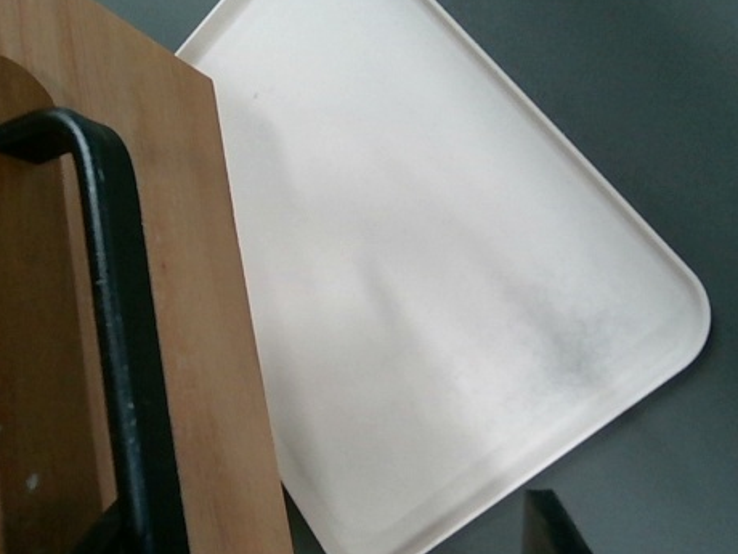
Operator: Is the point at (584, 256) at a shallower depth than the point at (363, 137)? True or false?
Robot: True
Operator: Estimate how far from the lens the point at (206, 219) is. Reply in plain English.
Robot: The camera sees the point at (206, 219) at a depth of 231 mm.
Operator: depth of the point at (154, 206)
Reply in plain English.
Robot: From where the picture was taken, the point at (154, 206) is about 207 mm away.
